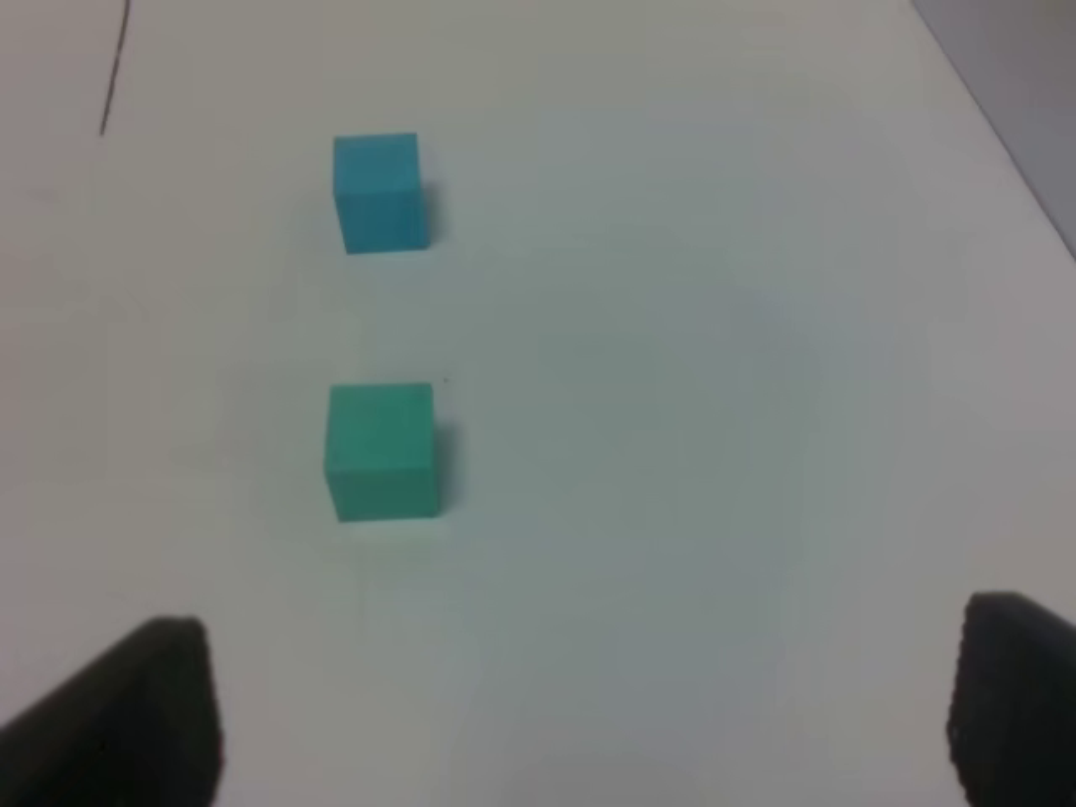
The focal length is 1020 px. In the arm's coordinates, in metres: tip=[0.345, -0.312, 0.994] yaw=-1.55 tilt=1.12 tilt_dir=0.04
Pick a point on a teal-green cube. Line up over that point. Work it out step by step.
Teal-green cube: pixel (379, 436)
Going straight down, the gripper lands: below the image
Error right in the image ≈ -0.061 m
Error up in the image ≈ 0.191 m
Image right, in the arm's axes = (cos(yaw), sin(yaw)) = (cos(-1.55), sin(-1.55)) = (0.021, -1.000)
Image up, in the arm's axes = (-sin(yaw), cos(yaw)) = (1.000, 0.021)
Move = error right × image right + error up × image up = -0.061 × (0.021, -1.000) + 0.191 × (1.000, 0.021) = (0.190, 0.065) m
Target = tip + move = (0.345, -0.312) + (0.190, 0.065) = (0.535, -0.247) m
Distance to move = √(0.190² + 0.065²) = 0.201 m
Lined up to begin with (within 0.02 m)? 0.201 ≥ 0.02, so no
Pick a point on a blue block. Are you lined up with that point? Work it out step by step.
Blue block: pixel (375, 167)
Going straight down, the gripper lands: below the image
Error right in the image ≈ -0.074 m
Error up in the image ≈ 0.348 m
Image right, in the arm's axes = (cos(yaw), sin(yaw)) = (cos(-1.55), sin(-1.55)) = (0.021, -1.000)
Image up, in the arm's axes = (-sin(yaw), cos(yaw)) = (1.000, 0.021)
Move = error right × image right + error up × image up = -0.074 × (0.021, -1.000) + 0.348 × (1.000, 0.021) = (0.346, 0.081) m
Target = tip + move = (0.345, -0.312) + (0.346, 0.081) = (0.691, -0.231) m
Distance to move = √(0.346² + 0.081²) = 0.355 m
Lined up (within 0.02 m)? 0.355 ≥ 0.02, so no
